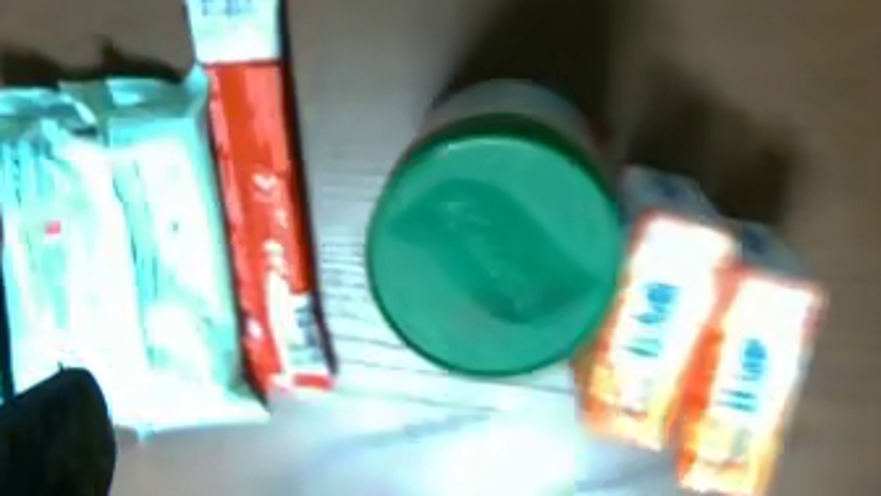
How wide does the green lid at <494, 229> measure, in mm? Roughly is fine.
62 millimetres
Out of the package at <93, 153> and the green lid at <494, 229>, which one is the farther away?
the package
